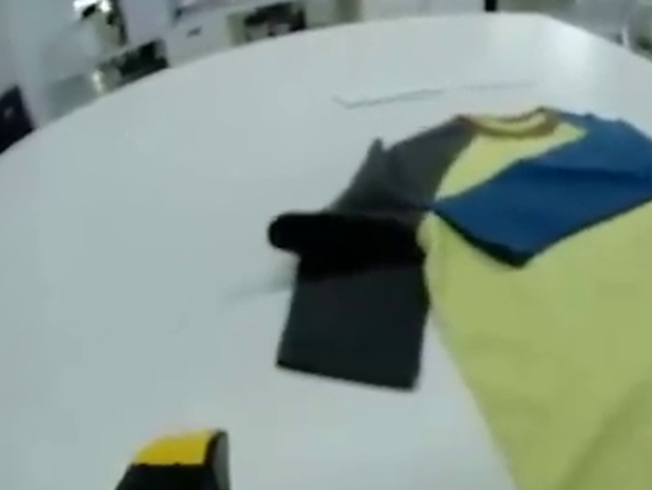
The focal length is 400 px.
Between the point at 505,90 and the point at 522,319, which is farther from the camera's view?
the point at 505,90

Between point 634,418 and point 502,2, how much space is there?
3944mm

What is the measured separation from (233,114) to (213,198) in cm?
22.3

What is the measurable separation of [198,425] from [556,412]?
0.673 ft

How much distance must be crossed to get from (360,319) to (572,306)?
0.138 metres

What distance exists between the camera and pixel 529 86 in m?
0.498

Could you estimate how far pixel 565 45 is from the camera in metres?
0.687

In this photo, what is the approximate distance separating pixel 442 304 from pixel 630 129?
1.230 ft

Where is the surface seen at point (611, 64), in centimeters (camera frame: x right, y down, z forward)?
(54.3, -38.8, 58.7)

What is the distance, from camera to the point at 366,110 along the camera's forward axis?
0.487 m

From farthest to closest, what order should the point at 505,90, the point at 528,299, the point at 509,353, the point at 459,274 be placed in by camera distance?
the point at 505,90 → the point at 459,274 → the point at 528,299 → the point at 509,353

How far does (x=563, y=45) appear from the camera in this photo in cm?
68.8

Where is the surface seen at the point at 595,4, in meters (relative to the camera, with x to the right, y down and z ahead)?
(1.551, -1.605, 1.745)

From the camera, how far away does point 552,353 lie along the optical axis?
0.196m

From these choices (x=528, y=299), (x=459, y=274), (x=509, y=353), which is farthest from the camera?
(x=459, y=274)

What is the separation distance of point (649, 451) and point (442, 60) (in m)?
0.653

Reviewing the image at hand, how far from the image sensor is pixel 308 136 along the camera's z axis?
1.487 ft

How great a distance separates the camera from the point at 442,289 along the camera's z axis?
0.249 meters

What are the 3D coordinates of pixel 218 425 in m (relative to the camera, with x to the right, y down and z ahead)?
(-0.069, 0.102, 0.211)

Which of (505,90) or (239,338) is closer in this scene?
(239,338)

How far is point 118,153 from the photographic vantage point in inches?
22.18

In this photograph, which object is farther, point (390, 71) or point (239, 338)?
point (390, 71)

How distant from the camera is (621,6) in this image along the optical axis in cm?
168.0
